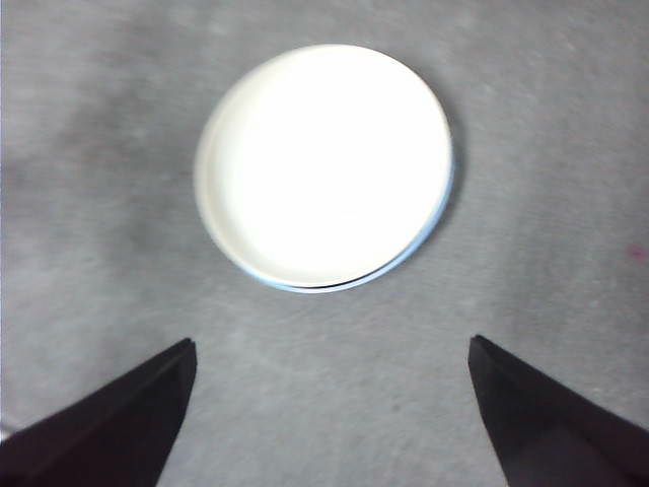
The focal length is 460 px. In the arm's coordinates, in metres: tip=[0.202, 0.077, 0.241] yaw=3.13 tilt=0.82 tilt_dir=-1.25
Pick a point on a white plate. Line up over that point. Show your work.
White plate: at (325, 161)
Going straight down, the gripper lands at: (435, 400)
Gap right in the image ≈ -0.076 m
Gap up in the image ≈ 0.193 m
Image right, in the arm's axes = (cos(yaw), sin(yaw)) = (cos(3.13), sin(3.13)) = (-1.000, 0.012)
Image up, in the arm's axes = (-sin(yaw), cos(yaw)) = (-0.012, -1.000)
Move = gap right × image right + gap up × image up = -0.076 × (-1.000, 0.012) + 0.193 × (-0.012, -1.000) = (0.074, -0.194) m
Goal = tip + move = (0.202, 0.077) + (0.074, -0.194) = (0.276, -0.117) m
Length of the move = √(0.074² + (-0.194)²) = 0.208 m
Lined up to begin with (within 0.02 m)? 0.208 ≥ 0.02, so no
